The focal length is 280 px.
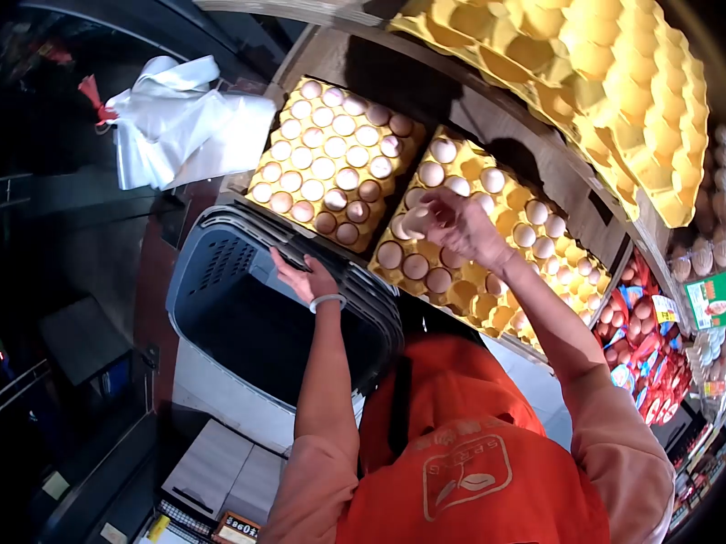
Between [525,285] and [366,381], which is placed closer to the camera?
[525,285]

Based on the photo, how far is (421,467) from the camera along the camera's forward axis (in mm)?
220

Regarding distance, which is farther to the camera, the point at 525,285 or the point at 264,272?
the point at 264,272

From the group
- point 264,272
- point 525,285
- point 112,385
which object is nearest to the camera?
point 525,285

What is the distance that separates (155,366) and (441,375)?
7.007 feet

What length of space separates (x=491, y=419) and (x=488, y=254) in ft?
0.615

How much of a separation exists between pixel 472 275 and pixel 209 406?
6.633ft

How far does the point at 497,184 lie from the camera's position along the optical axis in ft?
1.355

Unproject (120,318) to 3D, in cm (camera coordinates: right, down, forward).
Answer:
(-188.2, 36.0, 153.1)

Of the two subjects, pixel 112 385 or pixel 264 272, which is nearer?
pixel 264 272

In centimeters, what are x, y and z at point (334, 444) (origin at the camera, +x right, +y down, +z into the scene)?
(-3.0, 19.7, 27.3)

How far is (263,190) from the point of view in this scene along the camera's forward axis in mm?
541

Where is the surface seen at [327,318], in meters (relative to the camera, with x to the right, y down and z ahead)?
(-0.058, 0.078, 0.457)

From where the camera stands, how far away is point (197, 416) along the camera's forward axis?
6.045 ft

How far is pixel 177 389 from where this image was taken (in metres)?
1.659

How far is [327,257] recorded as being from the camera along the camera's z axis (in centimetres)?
62.3

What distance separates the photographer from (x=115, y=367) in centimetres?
150.2

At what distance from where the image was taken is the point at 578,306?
56.4 centimetres

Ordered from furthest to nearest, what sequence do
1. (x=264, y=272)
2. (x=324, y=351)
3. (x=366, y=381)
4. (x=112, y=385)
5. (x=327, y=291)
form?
(x=112, y=385), (x=264, y=272), (x=366, y=381), (x=327, y=291), (x=324, y=351)

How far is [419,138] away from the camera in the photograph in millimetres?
498

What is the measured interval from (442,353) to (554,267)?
339 mm

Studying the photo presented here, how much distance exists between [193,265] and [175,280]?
57mm

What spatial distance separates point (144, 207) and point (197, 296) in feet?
3.718
